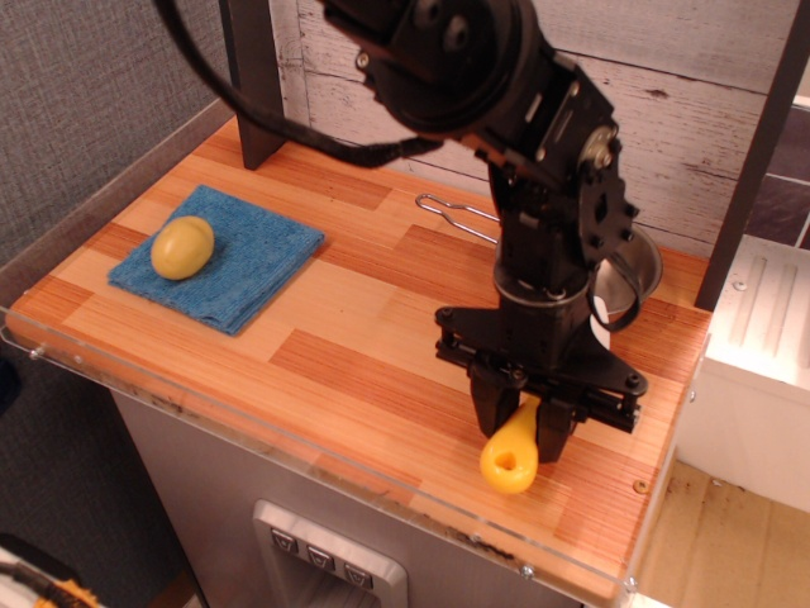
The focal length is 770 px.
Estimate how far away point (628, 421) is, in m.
0.343
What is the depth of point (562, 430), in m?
0.357
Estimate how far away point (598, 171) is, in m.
0.271
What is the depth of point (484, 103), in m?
0.206
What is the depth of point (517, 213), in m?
0.299
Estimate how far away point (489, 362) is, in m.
0.367
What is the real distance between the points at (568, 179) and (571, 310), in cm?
8.2
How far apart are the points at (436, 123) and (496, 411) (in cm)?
20.2
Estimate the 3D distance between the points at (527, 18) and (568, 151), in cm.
6.3
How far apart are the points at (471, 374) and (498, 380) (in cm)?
1.3
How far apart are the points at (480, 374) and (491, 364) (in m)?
0.007
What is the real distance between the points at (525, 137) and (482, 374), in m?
0.146
